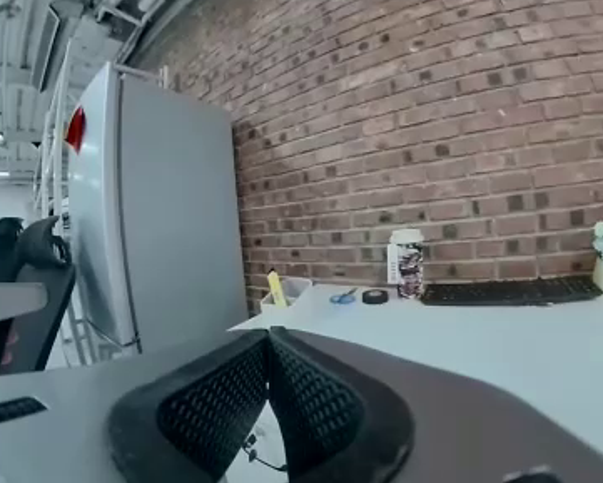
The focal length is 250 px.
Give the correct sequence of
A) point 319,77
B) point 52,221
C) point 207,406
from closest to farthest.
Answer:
point 207,406
point 52,221
point 319,77

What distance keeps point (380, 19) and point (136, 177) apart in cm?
95.5

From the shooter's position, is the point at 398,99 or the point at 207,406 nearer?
the point at 207,406

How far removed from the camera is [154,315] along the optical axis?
684mm

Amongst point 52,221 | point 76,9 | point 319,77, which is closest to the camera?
point 52,221

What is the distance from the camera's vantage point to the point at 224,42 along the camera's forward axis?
1.013 m

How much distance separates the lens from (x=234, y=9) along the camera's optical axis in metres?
0.947

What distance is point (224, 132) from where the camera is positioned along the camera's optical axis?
94.1cm

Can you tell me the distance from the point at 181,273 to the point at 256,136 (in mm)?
632

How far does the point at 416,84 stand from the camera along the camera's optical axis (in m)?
0.654

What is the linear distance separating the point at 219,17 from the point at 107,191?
1194 millimetres

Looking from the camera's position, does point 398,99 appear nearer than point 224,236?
Yes

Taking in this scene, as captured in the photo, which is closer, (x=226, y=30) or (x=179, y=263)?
(x=179, y=263)

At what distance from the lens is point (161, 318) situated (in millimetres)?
703

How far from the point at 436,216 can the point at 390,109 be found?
356 mm

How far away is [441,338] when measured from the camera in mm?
465

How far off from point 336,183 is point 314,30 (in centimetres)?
61.0

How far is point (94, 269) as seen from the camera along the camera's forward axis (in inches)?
24.56

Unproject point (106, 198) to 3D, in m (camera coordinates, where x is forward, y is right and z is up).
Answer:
(0.542, -0.513, 0.101)

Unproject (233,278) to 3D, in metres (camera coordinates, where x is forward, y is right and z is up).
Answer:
(0.985, -0.270, -0.151)

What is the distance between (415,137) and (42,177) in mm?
2372

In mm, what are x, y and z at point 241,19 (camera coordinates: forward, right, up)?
(936, -274, 1095)

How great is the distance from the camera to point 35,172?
2.047m
